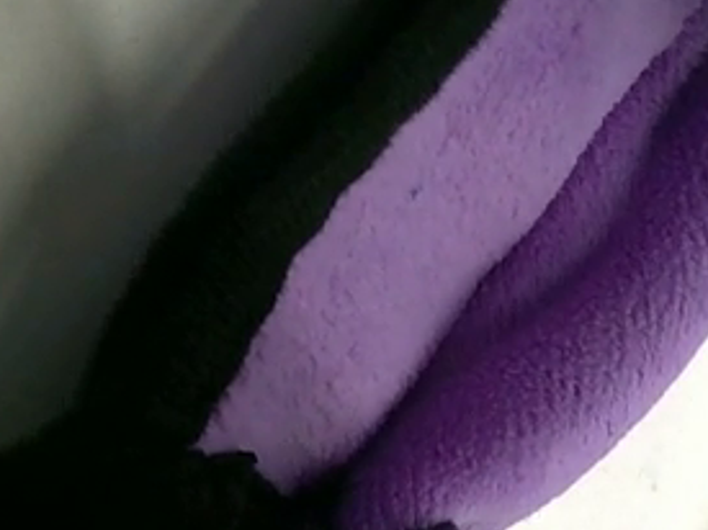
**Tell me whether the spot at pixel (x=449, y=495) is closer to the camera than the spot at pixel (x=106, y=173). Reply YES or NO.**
NO.

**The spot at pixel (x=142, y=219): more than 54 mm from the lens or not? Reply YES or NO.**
YES.

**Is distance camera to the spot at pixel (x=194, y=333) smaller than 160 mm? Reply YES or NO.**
YES.

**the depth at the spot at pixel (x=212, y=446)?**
About 110 mm.

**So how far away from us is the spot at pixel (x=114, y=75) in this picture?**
About 97 mm.

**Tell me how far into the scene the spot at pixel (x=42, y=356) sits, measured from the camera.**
About 103 mm.

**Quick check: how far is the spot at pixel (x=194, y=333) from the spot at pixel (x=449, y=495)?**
About 44 mm.

